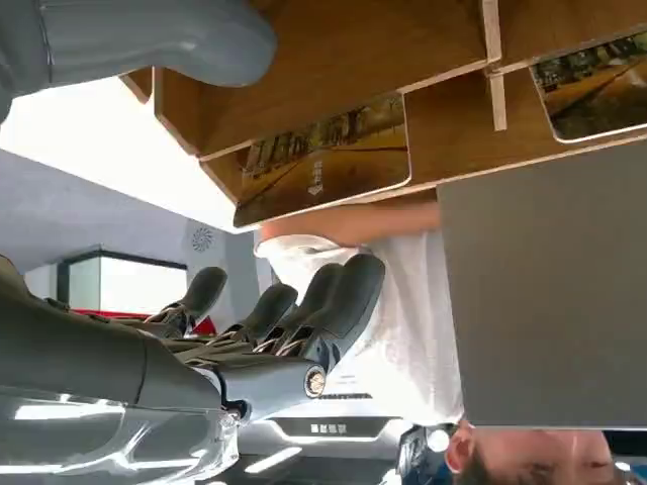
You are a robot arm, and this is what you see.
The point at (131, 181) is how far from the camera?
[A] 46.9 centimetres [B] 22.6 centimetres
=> A
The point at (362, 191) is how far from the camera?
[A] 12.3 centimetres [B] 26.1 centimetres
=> A
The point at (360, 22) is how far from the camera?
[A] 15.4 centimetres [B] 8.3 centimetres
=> A
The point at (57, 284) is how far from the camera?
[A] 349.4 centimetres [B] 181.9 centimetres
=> A
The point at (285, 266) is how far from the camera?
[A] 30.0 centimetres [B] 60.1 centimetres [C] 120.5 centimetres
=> B
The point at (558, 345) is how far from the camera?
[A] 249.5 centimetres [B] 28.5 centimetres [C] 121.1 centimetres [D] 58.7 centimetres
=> B
